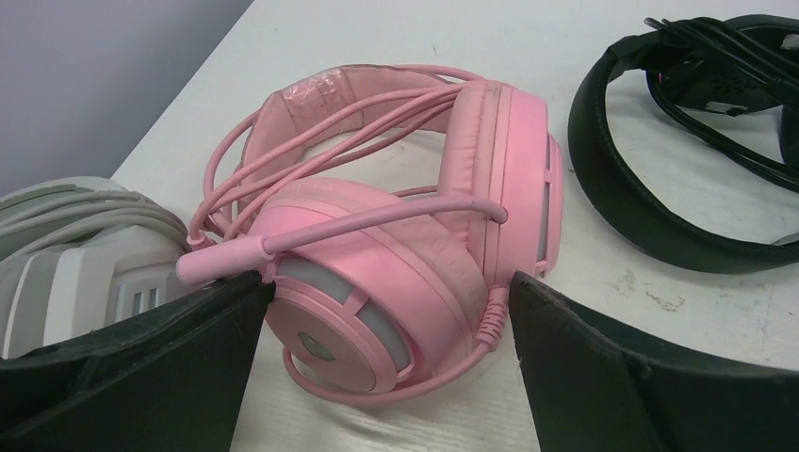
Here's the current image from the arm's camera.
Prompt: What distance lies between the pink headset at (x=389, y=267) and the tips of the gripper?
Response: 0.031 metres, roughly.

